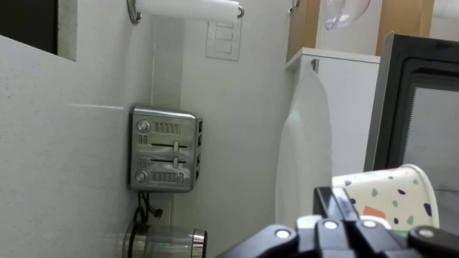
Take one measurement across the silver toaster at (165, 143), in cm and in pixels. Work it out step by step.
True size ≈ 24.0 cm
Edge pixels: (163, 191), (167, 110)
Size in the image = √((167 - 163)² + (191 - 110)²) = 81 px
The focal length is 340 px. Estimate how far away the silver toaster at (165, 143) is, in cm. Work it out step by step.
Depth = focal length × true size / size in the image = 340 × 24.0 / 81 = 100.7 cm
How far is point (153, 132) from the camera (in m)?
0.991
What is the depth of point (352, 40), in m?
1.284
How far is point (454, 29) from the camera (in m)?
1.285
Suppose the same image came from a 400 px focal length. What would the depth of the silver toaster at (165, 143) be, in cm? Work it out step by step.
Depth = focal length × true size / size in the image = 400 × 24.0 / 81 = 118.5 cm
